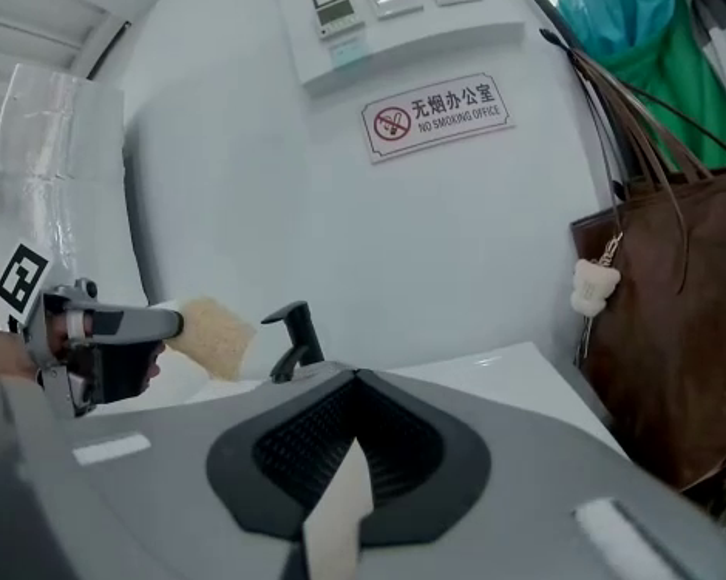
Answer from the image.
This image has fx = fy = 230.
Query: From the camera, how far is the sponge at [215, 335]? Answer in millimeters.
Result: 185 millimeters
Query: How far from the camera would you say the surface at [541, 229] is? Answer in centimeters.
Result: 32.5 centimeters
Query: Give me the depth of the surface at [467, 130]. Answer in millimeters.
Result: 315 millimeters
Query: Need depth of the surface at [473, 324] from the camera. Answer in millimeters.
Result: 389 millimeters
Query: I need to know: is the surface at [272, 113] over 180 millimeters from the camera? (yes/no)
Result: yes
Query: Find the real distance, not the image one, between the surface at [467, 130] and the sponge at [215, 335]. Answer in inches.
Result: 17.6 inches
